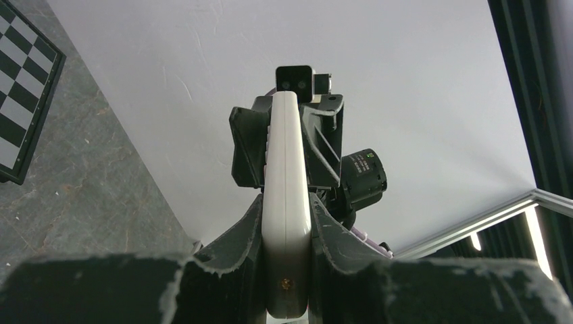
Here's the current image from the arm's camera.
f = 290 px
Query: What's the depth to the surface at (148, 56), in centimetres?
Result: 67.6
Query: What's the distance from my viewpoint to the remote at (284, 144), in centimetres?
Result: 13.3
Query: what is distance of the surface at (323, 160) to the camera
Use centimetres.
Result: 20.9
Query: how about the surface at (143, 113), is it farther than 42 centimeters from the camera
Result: yes
